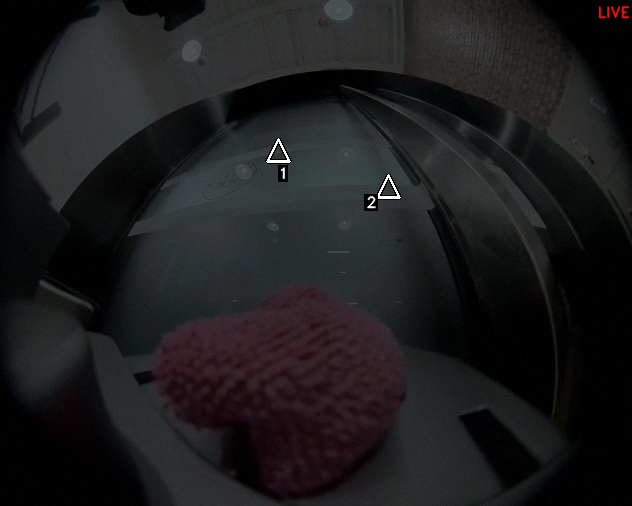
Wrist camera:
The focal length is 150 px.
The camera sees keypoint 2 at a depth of 19.7 cm.
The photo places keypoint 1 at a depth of 30.8 cm.
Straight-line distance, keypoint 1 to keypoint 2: 26.6 cm.
